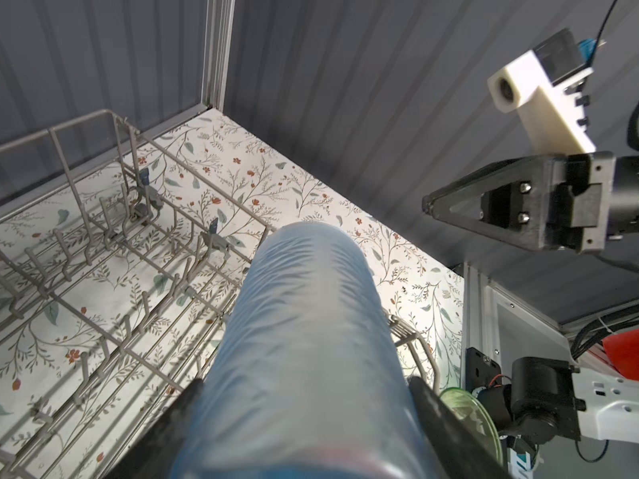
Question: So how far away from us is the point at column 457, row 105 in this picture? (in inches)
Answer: About 19.1 in.

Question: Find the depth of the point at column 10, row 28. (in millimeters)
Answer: About 278 mm.

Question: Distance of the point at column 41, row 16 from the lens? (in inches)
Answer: About 11.6 in.

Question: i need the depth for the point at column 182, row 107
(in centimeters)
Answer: About 59.6 cm.

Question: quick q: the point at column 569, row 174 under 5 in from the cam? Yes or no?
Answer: No.

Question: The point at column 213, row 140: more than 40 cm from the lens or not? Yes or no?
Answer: Yes.

